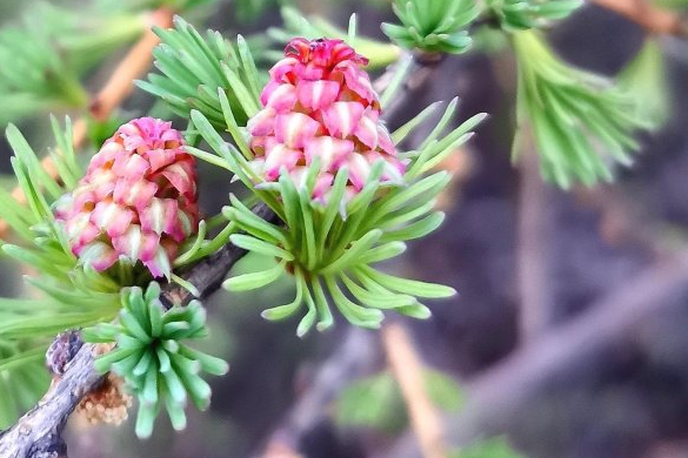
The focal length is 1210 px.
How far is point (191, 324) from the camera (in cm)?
10.0
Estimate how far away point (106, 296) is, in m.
0.10
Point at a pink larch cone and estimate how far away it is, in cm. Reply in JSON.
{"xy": [320, 118], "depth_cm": 10.2}
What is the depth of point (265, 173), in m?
0.10
